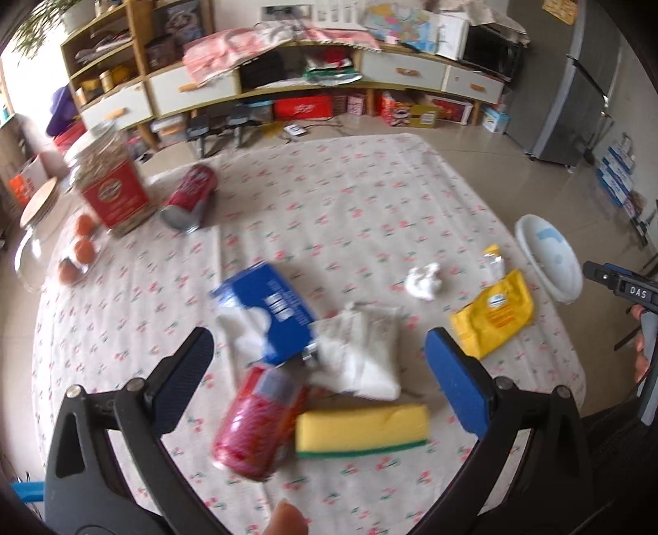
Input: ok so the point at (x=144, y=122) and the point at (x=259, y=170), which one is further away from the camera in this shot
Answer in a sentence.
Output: Between the point at (x=144, y=122) and the point at (x=259, y=170), the object deeper in the scene is the point at (x=144, y=122).
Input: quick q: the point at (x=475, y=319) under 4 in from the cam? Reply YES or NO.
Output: NO
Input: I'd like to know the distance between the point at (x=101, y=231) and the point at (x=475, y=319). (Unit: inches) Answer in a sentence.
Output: The 3D distance between the point at (x=101, y=231) and the point at (x=475, y=319) comes to 20.6 in.
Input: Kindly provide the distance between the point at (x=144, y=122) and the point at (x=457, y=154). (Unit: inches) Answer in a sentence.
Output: distance from the point at (x=144, y=122) to the point at (x=457, y=154) is roughly 58.3 in
